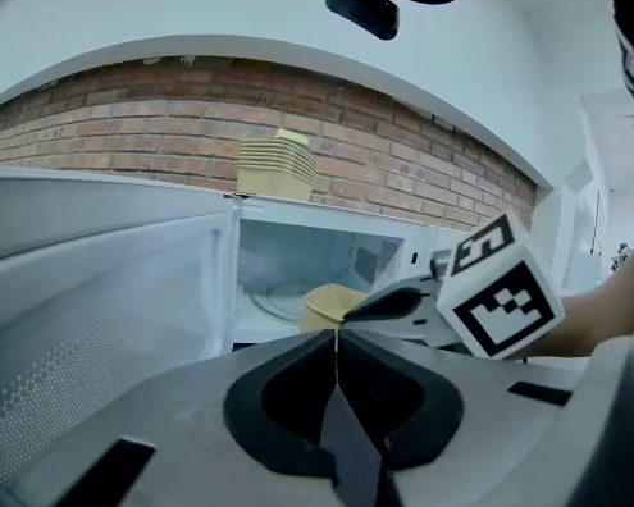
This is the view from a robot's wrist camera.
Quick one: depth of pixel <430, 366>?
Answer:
0.063 meters
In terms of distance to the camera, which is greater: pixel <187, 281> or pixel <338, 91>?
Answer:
pixel <338, 91>
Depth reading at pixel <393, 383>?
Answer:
0.067 meters
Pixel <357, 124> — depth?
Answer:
0.524 meters
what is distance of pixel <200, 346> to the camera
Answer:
0.189 meters
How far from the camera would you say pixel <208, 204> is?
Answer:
0.161 meters
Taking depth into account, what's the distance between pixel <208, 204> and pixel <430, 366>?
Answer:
0.195 meters
